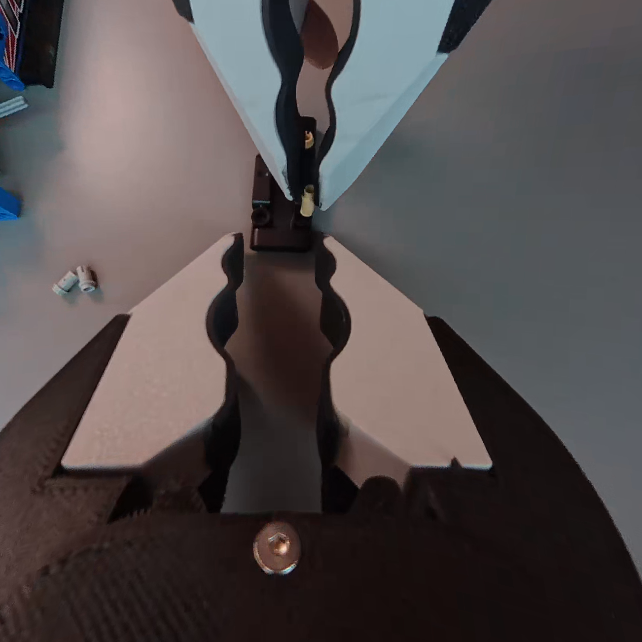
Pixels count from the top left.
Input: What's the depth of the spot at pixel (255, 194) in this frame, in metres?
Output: About 0.149 m.
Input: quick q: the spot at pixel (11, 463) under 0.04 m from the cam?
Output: Nope.
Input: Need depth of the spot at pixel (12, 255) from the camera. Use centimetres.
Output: About 14.8 cm.
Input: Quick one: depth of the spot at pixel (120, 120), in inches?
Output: About 6.2 in.
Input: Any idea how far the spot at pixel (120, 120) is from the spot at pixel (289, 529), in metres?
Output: About 0.176 m.
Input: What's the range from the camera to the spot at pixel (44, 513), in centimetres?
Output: About 5.7 cm.
